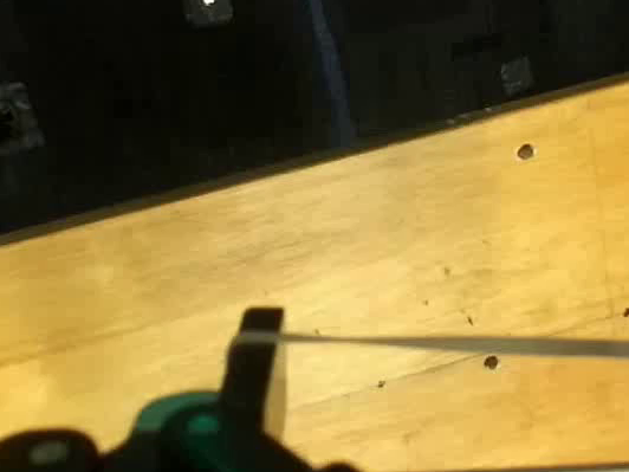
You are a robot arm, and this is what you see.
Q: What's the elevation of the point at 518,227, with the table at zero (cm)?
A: Its height is 0.0 cm.
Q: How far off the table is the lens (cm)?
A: The camera is at 45.4 cm.
